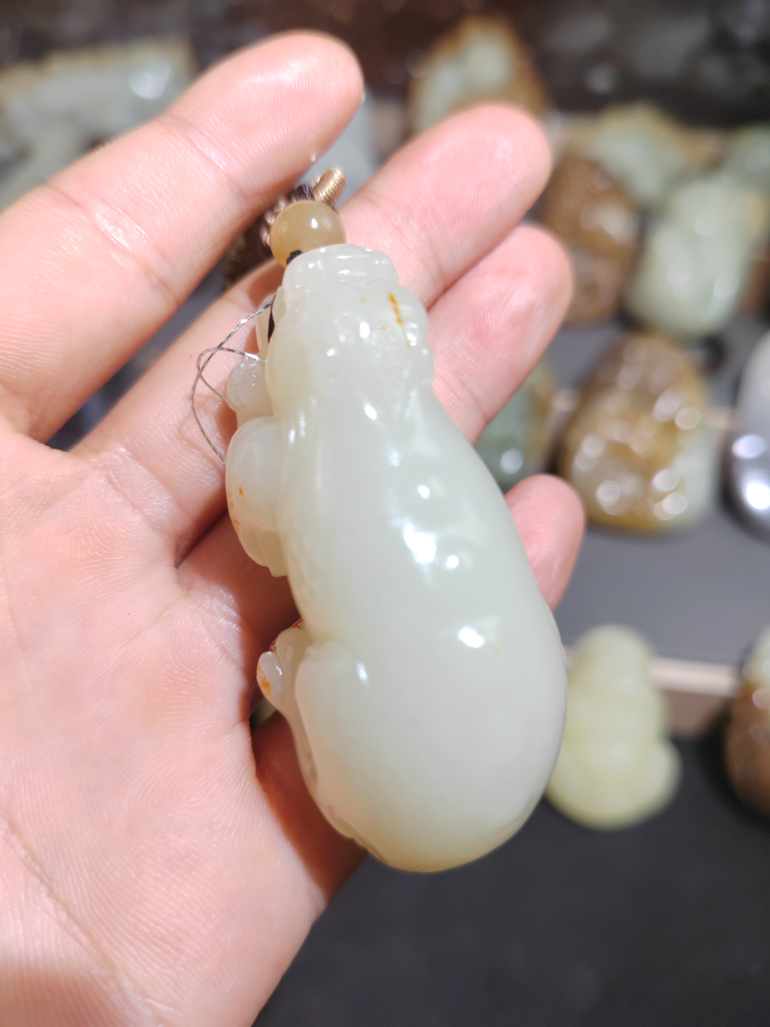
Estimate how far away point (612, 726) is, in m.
0.280
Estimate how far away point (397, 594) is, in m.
0.084
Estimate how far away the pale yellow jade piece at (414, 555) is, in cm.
10.0
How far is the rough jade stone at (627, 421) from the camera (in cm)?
33.5
